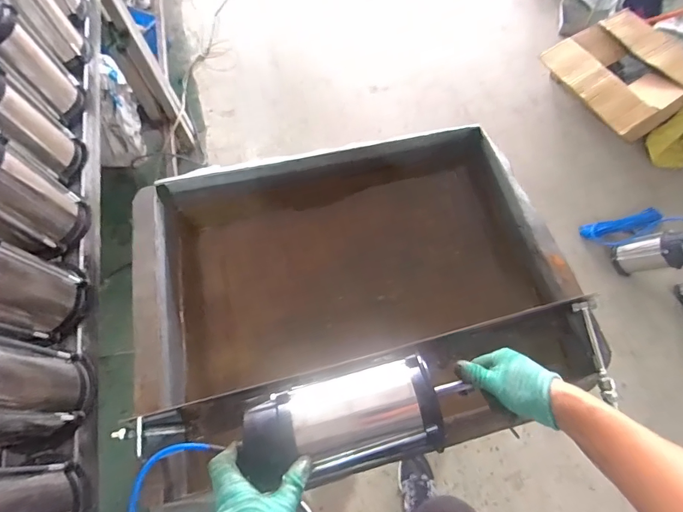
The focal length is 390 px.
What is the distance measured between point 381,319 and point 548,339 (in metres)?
0.341

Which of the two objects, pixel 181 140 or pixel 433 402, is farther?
pixel 181 140

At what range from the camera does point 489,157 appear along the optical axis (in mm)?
811

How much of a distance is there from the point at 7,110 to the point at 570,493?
1.549 m

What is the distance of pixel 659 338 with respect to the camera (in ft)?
4.287

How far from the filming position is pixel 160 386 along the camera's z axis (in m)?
0.658

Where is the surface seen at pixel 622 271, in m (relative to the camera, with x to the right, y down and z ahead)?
(1.048, 0.056, 1.377)

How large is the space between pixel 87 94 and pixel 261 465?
33.04 inches

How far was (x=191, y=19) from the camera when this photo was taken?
80.54 inches

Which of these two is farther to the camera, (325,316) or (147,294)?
(325,316)

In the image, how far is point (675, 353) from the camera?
1.274 meters

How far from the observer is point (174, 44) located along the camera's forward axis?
1.970 metres

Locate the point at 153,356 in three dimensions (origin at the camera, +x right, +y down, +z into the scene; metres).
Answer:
(-0.299, 0.161, 0.674)

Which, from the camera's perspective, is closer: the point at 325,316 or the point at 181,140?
the point at 325,316

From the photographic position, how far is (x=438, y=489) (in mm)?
1199

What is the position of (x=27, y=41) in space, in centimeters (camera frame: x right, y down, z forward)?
(-55.7, -38.6, 74.4)

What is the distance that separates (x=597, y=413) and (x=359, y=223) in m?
0.587

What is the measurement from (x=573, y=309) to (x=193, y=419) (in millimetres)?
624

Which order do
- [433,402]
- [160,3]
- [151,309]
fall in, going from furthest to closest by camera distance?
1. [160,3]
2. [151,309]
3. [433,402]

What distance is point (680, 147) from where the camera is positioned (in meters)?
1.477

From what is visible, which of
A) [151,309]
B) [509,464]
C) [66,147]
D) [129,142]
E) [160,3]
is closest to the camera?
[151,309]

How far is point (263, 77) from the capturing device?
1.936 metres

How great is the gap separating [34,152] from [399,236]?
720mm
